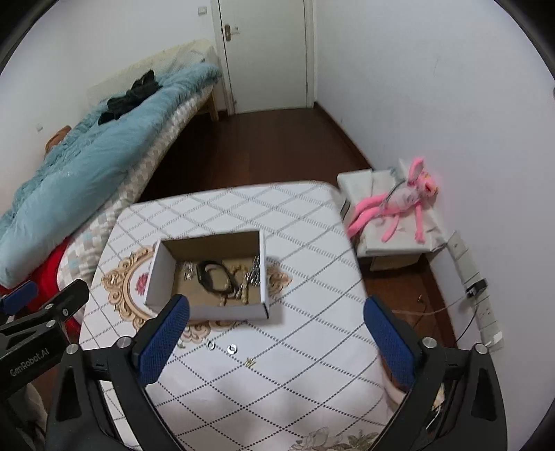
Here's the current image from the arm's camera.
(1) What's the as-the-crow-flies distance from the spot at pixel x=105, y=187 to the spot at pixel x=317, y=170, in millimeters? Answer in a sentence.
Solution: My estimate is 1138 millimeters.
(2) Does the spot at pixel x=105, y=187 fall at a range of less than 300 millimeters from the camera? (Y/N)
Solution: N.
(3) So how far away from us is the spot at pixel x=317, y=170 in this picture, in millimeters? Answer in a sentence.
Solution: That's 1278 millimeters.
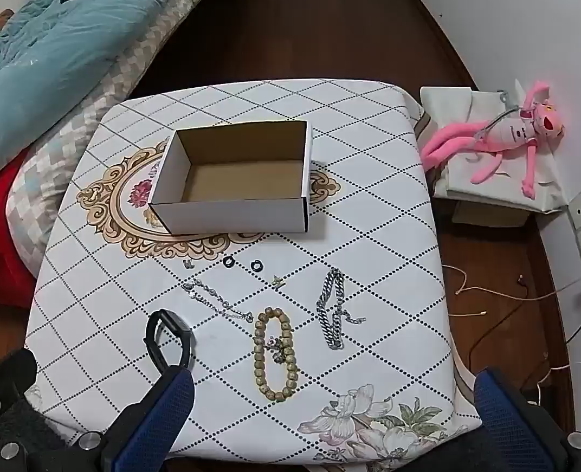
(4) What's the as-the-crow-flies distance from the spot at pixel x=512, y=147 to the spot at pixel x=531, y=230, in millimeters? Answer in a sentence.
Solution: My estimate is 256 millimeters.
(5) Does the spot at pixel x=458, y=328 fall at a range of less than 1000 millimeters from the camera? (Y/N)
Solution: Y.
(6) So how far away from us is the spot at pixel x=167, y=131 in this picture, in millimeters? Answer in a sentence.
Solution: That's 515 millimeters.
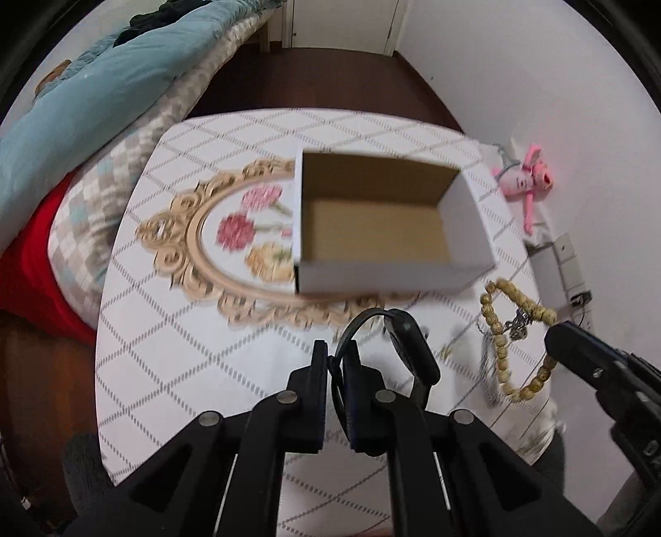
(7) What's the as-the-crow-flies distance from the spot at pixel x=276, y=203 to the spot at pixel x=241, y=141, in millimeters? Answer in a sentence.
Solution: My estimate is 135 millimeters.
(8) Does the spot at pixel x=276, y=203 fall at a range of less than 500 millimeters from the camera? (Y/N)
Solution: Y.
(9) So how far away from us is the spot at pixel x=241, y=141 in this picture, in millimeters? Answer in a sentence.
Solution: That's 304 millimeters.
